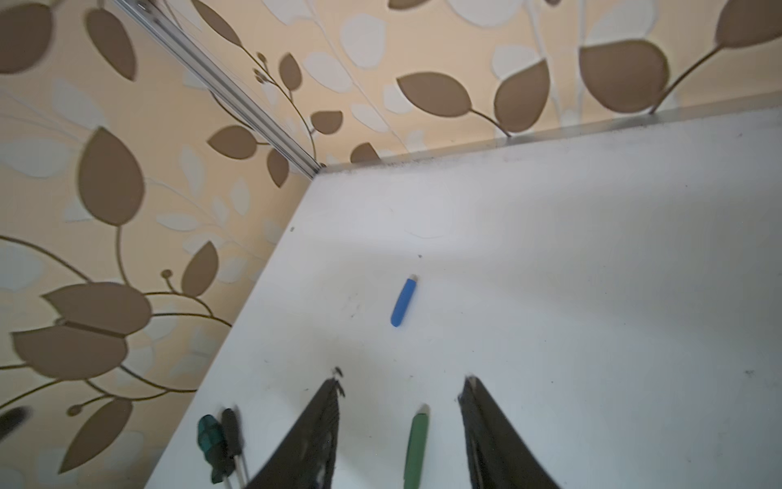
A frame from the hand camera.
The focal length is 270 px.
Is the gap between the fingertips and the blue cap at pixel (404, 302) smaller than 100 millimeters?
no
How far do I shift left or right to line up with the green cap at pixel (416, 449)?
right: 16 millimeters
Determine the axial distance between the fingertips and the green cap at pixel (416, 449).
85 millimeters
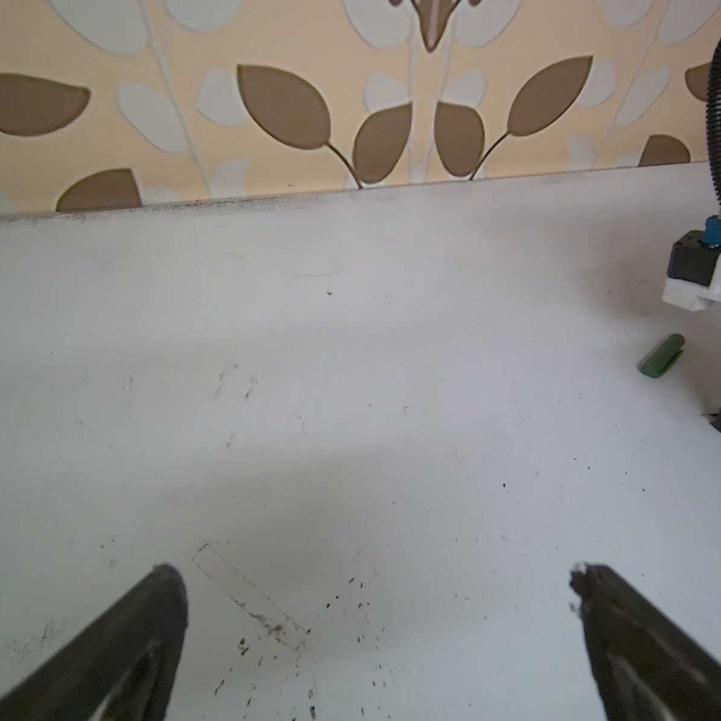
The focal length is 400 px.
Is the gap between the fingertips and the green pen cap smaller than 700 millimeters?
yes
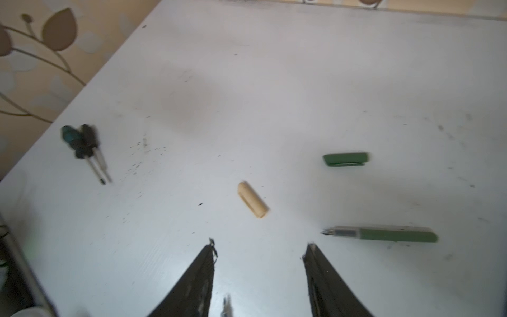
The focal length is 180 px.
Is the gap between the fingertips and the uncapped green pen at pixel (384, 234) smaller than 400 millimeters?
yes
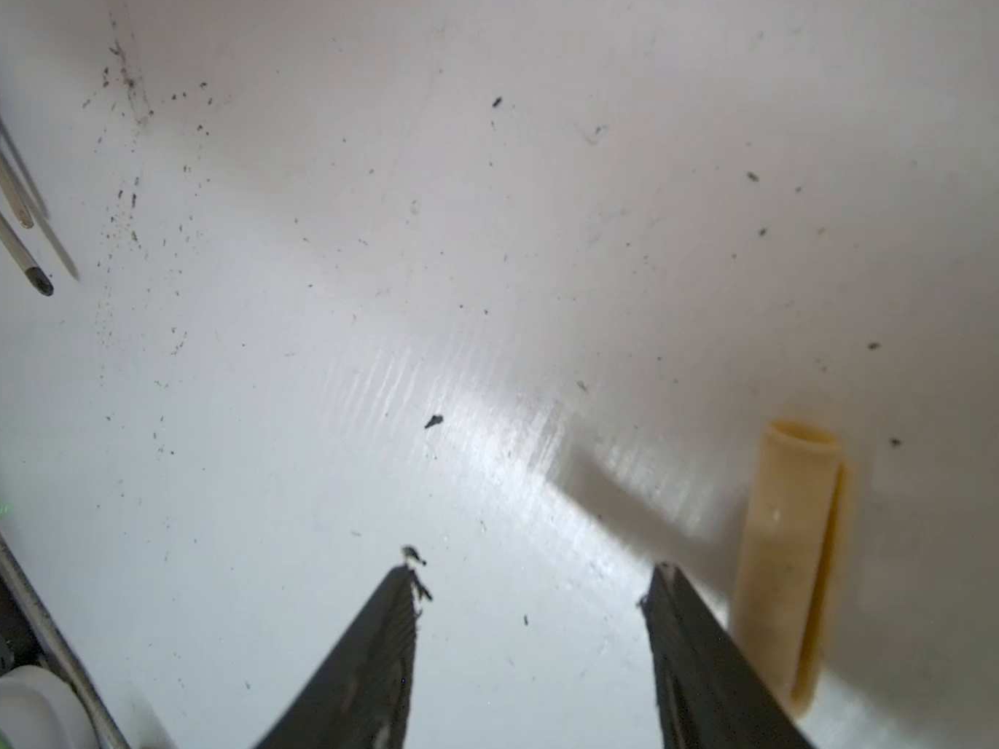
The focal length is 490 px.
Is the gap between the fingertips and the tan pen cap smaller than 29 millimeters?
no
